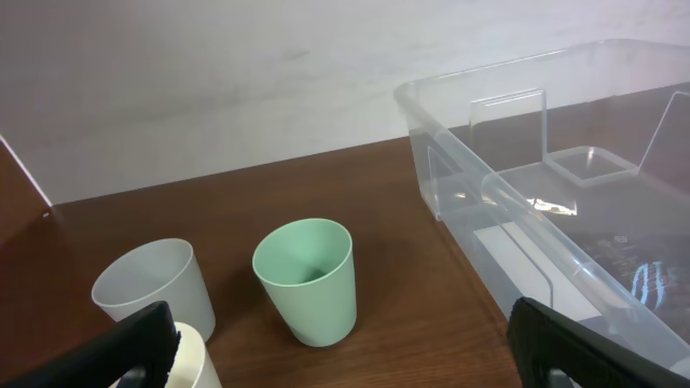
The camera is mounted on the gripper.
Question: L/R offset to the mint cup at pixel (303,264) from the tips? Use centimetres. Digits only. Positive means right.
Answer: -3.7

Question: By how much should the gripper move forward to bring its tips level with the mint cup at pixel (303,264)? Use centimetres. Digits only.
Answer: 18.2

